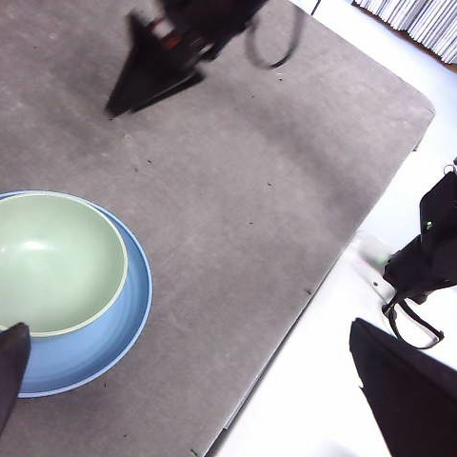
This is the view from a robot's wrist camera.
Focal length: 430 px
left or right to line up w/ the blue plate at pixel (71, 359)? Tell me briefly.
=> Left, judging by the image.
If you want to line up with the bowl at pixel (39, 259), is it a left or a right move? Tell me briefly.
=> Left, judging by the image.
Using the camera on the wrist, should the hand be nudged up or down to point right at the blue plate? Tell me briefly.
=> Looks like down.
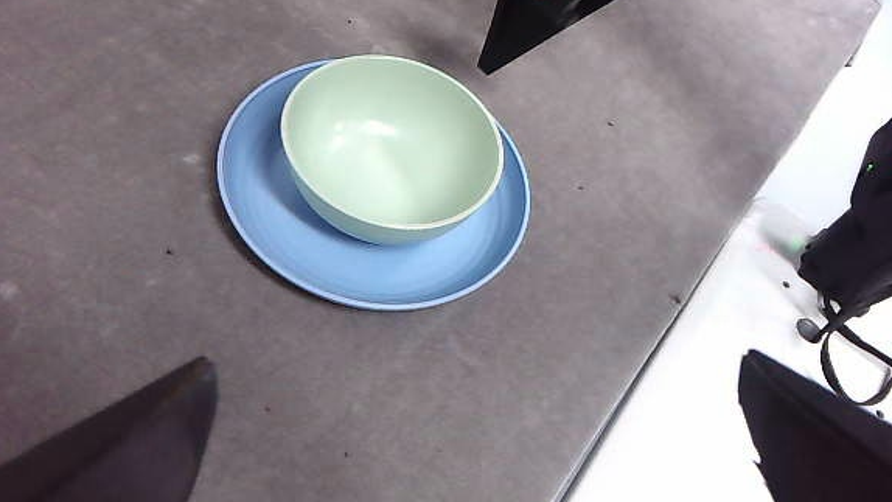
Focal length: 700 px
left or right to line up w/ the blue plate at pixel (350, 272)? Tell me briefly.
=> Left, judging by the image.
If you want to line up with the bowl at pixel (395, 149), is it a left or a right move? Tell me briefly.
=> Left, judging by the image.
